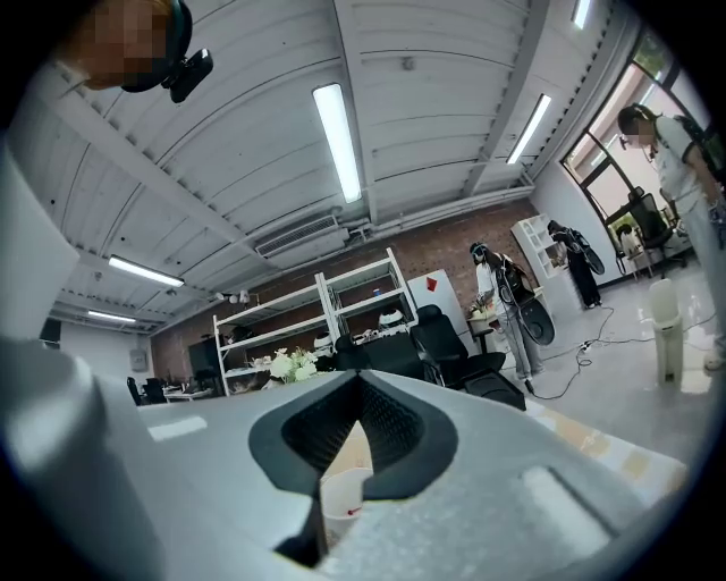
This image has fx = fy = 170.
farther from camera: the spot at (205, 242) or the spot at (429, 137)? the spot at (205, 242)
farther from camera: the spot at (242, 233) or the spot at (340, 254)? the spot at (340, 254)
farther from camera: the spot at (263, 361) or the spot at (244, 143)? the spot at (263, 361)
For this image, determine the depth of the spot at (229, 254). 2.40 m
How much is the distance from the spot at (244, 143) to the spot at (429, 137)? 1.98 m
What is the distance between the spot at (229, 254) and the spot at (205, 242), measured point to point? 0.48 m
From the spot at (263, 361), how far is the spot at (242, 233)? 1.83 m
